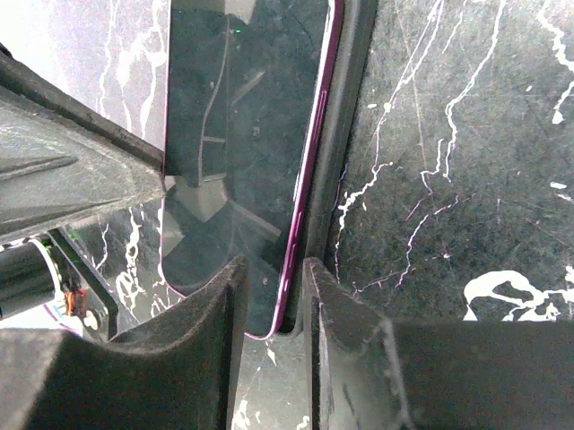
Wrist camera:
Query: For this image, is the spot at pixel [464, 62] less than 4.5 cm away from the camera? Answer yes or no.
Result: No.
